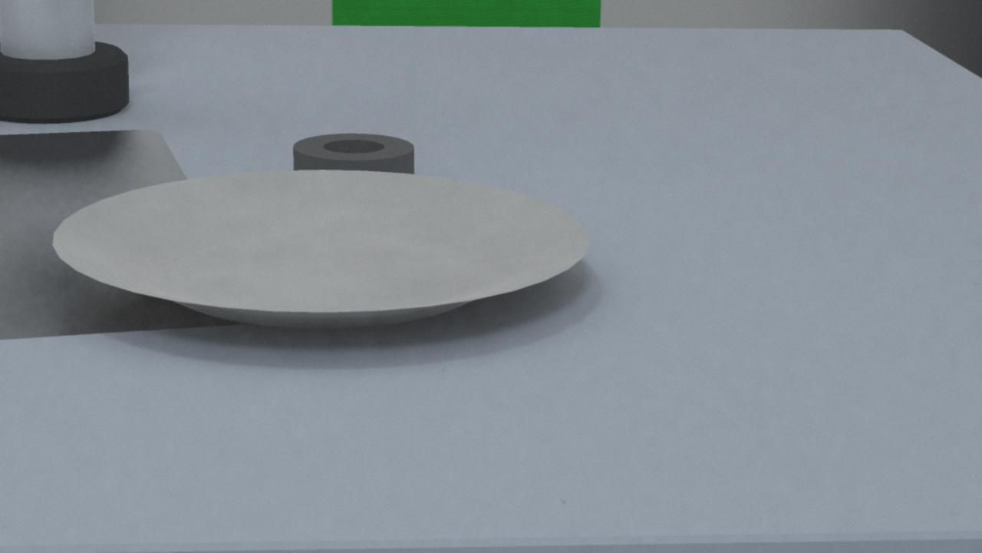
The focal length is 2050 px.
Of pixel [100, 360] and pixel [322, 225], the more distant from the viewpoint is pixel [322, 225].
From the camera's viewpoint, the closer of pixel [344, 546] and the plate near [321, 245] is pixel [344, 546].
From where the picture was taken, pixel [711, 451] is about 716mm away.
